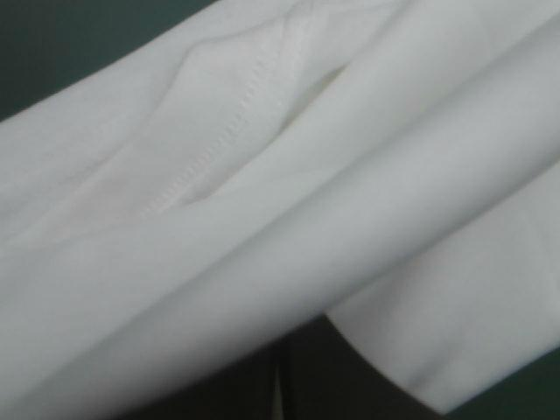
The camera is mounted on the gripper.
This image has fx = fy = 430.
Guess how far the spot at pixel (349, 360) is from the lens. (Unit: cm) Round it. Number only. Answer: 8
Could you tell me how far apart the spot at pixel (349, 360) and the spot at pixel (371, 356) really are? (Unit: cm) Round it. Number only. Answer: 6
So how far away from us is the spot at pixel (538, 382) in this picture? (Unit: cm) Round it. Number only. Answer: 15
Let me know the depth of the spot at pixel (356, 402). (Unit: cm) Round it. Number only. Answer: 6
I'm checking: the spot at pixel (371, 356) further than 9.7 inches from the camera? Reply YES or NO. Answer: NO
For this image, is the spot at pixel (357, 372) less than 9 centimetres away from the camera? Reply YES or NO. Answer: YES
